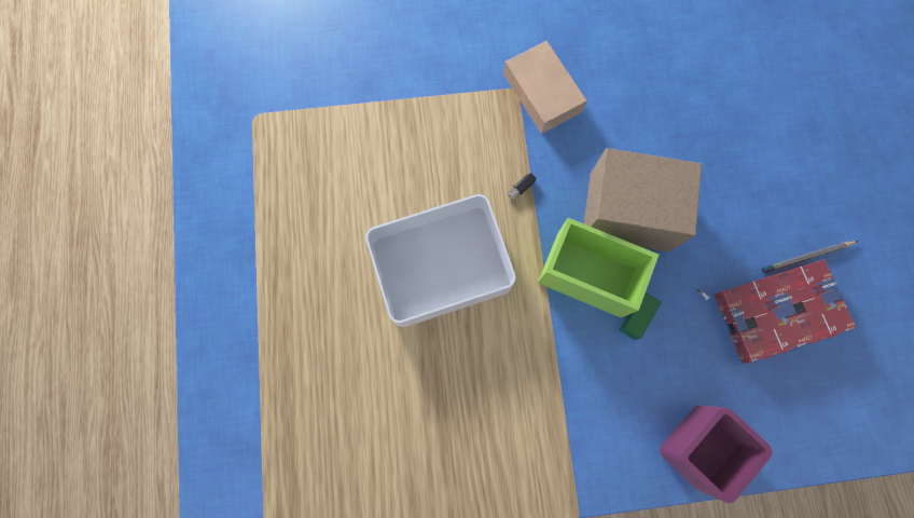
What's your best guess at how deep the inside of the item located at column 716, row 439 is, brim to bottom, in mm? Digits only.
68

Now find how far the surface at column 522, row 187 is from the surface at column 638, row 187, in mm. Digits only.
161

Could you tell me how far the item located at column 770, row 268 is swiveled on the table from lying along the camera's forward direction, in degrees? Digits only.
74

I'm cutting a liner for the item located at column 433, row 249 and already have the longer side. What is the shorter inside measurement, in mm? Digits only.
126

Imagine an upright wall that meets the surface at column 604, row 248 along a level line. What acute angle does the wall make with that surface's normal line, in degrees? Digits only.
90

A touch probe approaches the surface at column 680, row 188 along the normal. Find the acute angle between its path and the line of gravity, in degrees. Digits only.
0

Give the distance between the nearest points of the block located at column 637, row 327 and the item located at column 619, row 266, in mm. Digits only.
6

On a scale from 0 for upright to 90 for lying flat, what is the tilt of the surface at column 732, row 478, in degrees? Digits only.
0

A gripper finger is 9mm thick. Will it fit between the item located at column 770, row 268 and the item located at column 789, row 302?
No

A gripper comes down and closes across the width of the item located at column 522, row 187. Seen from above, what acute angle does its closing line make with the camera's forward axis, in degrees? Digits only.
42

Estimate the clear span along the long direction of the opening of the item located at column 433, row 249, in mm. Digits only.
165

